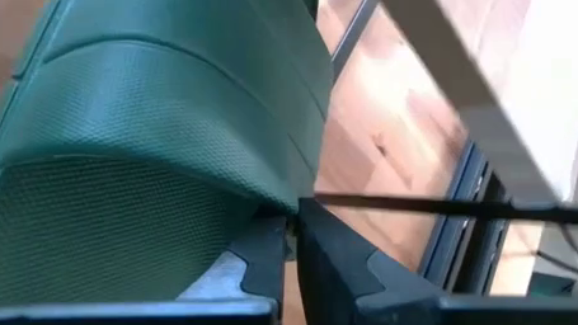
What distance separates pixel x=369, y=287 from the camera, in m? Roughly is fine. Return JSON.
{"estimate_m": 0.06}

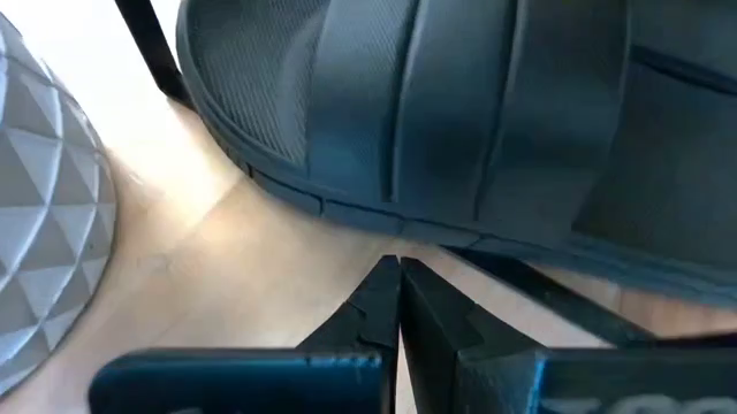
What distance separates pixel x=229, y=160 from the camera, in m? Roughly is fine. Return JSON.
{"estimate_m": 0.13}

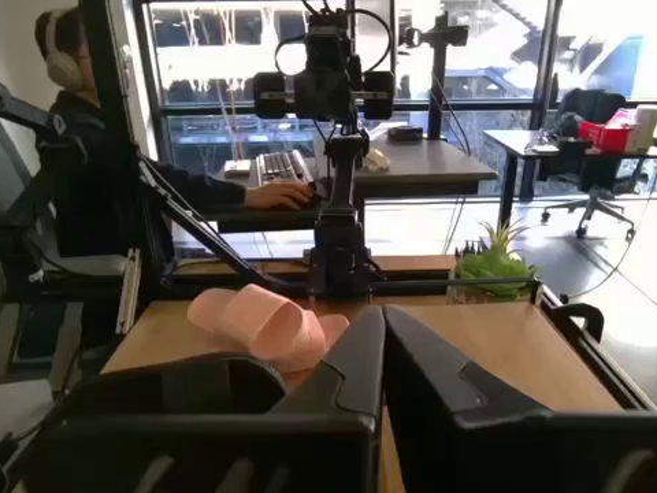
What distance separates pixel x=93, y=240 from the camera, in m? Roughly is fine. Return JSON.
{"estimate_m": 0.92}

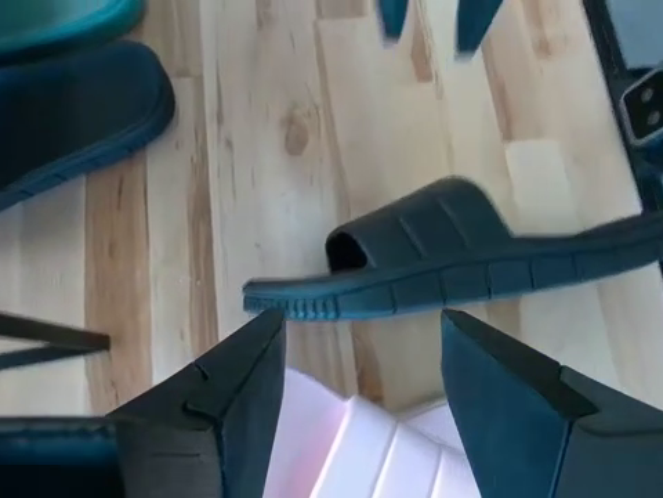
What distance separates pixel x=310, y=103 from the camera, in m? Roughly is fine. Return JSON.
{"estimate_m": 0.33}

